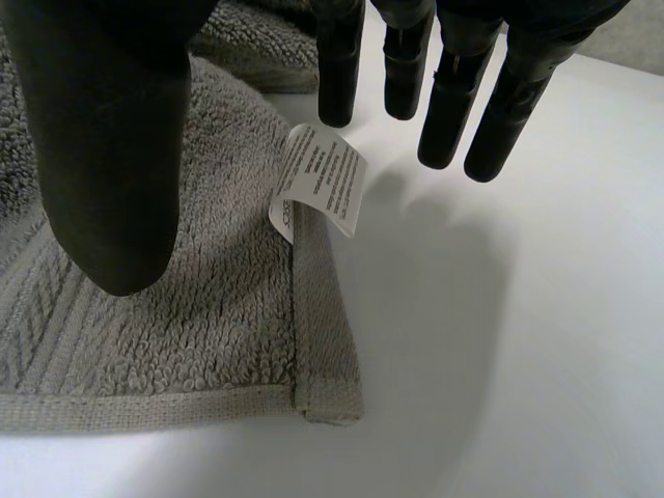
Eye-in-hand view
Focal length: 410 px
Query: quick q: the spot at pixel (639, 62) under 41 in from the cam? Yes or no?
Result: yes
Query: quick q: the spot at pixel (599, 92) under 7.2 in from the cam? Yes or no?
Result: no
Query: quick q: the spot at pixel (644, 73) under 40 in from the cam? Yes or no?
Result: yes
